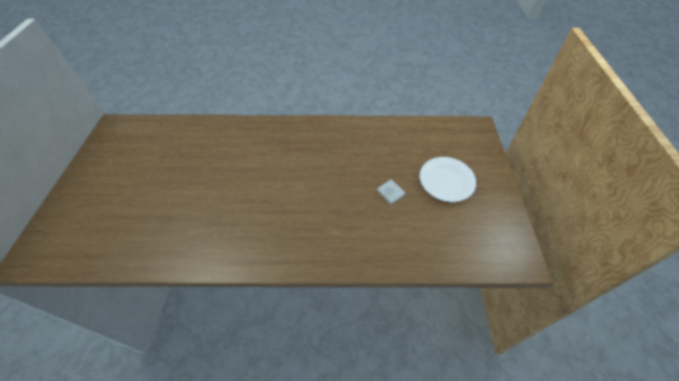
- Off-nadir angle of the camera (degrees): 35 degrees
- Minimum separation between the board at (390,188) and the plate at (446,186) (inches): 2.3 inches
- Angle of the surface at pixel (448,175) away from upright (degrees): 88 degrees
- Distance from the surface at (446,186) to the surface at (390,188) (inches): 6.7 inches
